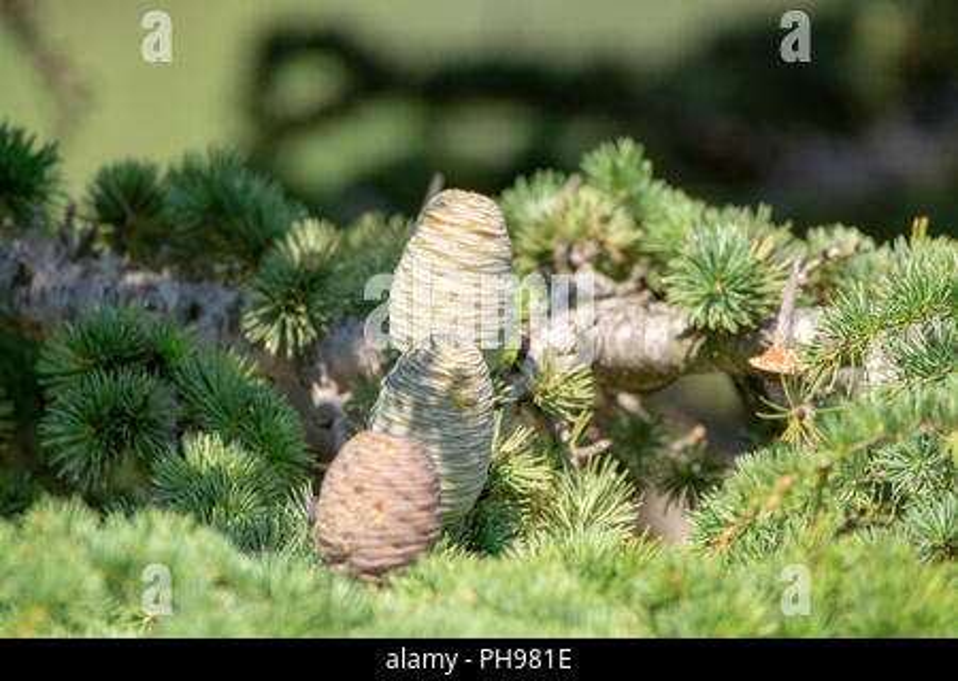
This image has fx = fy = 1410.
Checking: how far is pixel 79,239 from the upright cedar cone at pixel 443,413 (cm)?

36

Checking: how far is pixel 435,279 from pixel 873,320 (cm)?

20

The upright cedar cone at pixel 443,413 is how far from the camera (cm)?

59

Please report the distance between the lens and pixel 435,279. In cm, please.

64

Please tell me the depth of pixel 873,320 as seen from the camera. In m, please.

0.65

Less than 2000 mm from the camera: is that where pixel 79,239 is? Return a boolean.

True

